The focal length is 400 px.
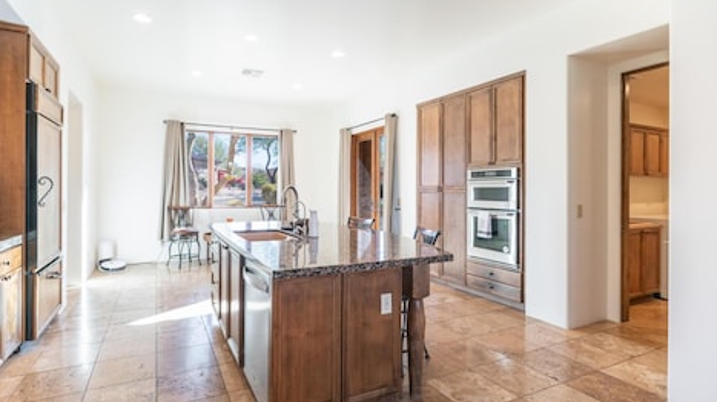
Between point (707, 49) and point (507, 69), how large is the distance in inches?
81.8

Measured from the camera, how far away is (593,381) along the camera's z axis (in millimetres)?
2806

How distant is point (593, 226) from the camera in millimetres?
3948

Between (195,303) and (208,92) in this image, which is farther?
(208,92)

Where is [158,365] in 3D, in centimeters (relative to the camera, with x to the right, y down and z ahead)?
(-144, 119, 288)

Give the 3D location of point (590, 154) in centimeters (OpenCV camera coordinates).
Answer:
(216, -45, 388)

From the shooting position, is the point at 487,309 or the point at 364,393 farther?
the point at 487,309

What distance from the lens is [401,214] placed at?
238 inches

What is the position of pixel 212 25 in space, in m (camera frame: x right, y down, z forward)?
(-1.46, -1.75, 3.88)

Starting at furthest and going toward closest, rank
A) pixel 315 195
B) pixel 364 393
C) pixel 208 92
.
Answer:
pixel 315 195 > pixel 208 92 > pixel 364 393

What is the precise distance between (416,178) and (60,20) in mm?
4397

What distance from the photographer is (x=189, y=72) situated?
18.1ft

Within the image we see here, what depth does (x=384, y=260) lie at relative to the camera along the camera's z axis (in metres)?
2.17

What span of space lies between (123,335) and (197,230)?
3351 mm

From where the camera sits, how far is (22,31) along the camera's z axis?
9.22 feet

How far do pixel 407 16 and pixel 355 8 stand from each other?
1.74 feet

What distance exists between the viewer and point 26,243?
2938mm

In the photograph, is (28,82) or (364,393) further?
(28,82)

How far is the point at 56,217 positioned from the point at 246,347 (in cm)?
245

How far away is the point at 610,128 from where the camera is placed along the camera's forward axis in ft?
13.1

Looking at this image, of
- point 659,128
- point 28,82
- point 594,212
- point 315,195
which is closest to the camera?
point 28,82

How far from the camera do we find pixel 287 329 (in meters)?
2.01

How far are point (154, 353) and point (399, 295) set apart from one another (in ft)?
6.78
